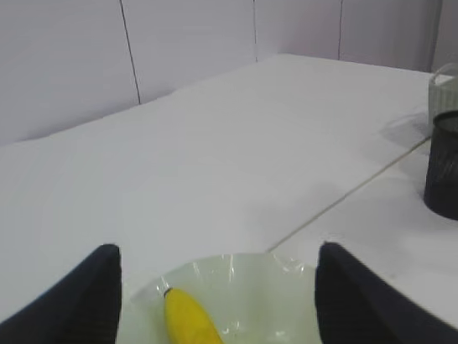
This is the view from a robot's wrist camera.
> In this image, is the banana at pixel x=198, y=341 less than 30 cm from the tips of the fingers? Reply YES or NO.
YES.
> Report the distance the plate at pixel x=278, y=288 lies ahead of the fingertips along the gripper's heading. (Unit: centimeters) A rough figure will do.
20 cm.
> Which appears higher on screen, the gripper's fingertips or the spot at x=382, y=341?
The gripper's fingertips.
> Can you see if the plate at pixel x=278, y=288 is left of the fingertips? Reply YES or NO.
NO.
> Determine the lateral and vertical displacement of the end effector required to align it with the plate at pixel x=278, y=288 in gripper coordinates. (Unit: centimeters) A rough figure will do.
Right by 6 cm, then down by 16 cm.
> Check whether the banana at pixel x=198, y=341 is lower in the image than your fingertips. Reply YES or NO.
YES.
